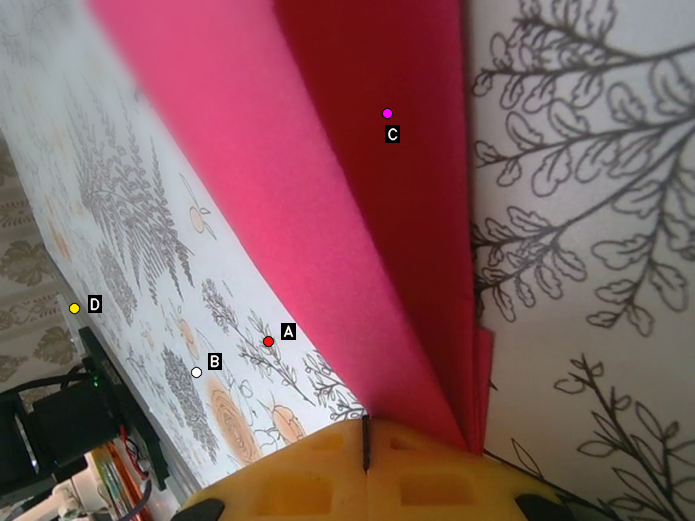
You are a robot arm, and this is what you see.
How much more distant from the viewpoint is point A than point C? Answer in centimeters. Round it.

7

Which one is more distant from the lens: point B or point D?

point D

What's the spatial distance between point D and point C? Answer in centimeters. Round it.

60

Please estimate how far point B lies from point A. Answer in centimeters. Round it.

9

